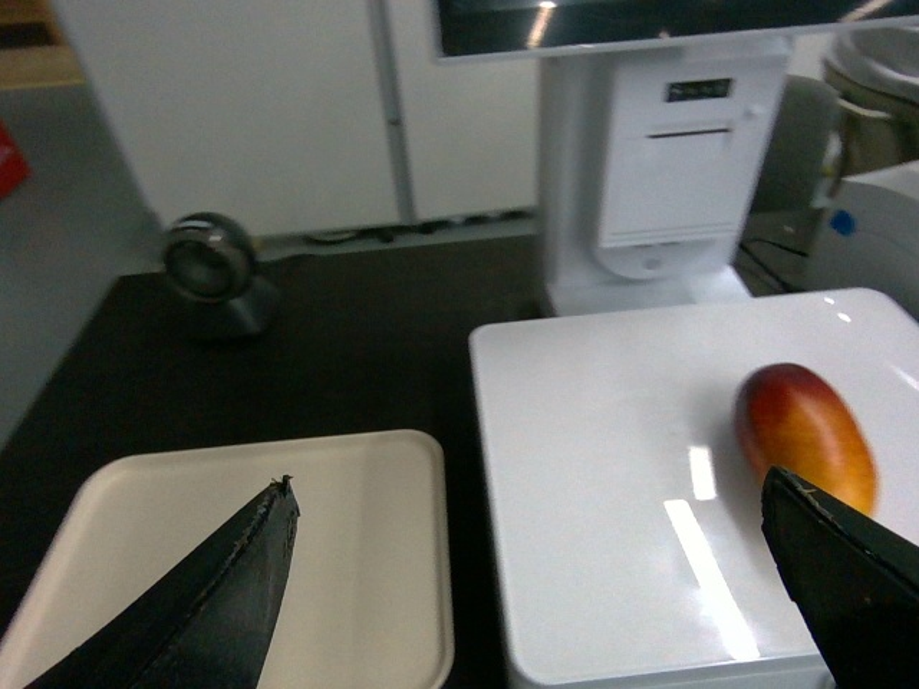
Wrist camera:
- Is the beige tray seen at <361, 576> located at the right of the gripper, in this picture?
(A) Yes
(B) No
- (B) No
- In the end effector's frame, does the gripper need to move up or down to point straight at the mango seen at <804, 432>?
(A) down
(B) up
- (A) down
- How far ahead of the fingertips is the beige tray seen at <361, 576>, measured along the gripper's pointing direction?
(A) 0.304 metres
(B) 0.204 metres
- (B) 0.204 metres
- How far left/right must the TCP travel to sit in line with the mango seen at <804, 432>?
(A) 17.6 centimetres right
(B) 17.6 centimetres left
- (A) 17.6 centimetres right
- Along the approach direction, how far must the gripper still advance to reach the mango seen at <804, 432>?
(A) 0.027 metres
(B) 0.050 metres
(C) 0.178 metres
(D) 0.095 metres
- (C) 0.178 metres
